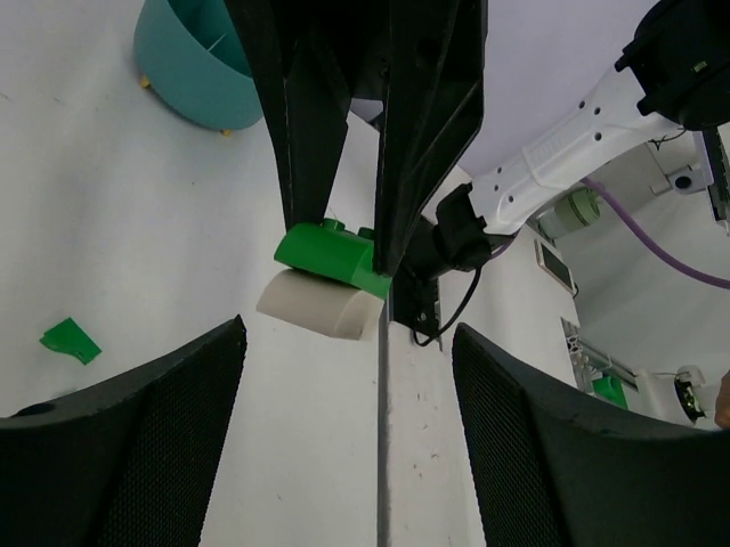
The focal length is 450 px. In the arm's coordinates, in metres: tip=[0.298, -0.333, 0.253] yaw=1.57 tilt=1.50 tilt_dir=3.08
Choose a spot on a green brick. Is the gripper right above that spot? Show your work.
Green brick: at (332, 256)
Spot straight below the gripper: (343, 330)
Offset right in the image ~ -0.010 m
Offset up in the image ~ 0.023 m
Image right, in the arm's axes = (cos(yaw), sin(yaw)) = (cos(1.57), sin(1.57)) = (0.001, 1.000)
Image up, in the arm's axes = (-sin(yaw), cos(yaw)) = (-1.000, 0.001)
Move = offset right * image right + offset up * image up = -0.010 * (0.001, 1.000) + 0.023 * (-1.000, 0.001) = (-0.023, -0.010) m
Goal = tip + move = (0.298, -0.333) + (-0.023, -0.010) = (0.275, -0.343) m
Length of the move = sqrt((-0.023)**2 + (-0.010)**2) = 0.025 m
Lined up (within 0.02 m)? 0.025 >= 0.02, so no
